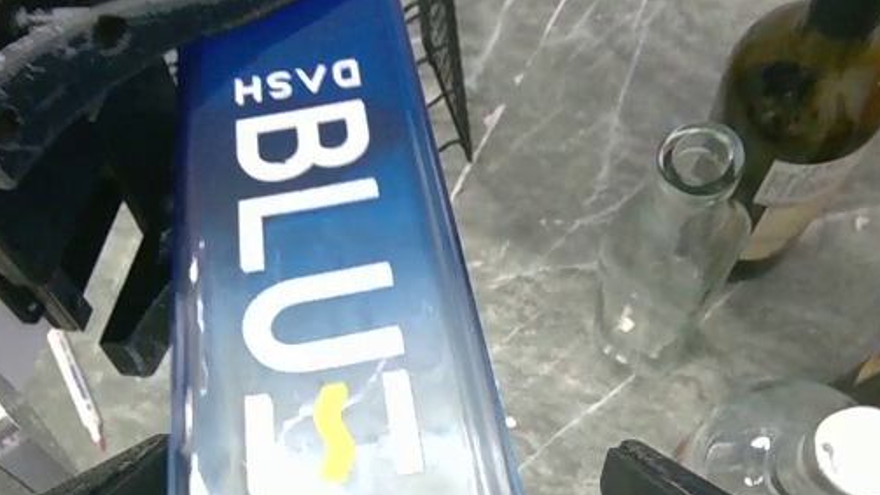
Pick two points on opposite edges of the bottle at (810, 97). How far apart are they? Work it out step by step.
Actual span ≈ 7.2 cm
Endpoints: (734, 47), (872, 137)
Apparent span = √((872 - 734)² + (137 - 47)²) = 165 px
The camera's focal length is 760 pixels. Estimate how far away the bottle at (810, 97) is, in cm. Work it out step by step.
Depth = focal length × actual span / apparent span = 760 × 7.2 / 165 = 33.2 cm
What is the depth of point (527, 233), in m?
0.544
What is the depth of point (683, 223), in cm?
28.9
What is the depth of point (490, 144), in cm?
56.5
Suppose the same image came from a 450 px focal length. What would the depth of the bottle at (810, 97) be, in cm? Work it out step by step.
Depth = focal length × actual span / apparent span = 450 × 7.2 / 165 = 19.6 cm
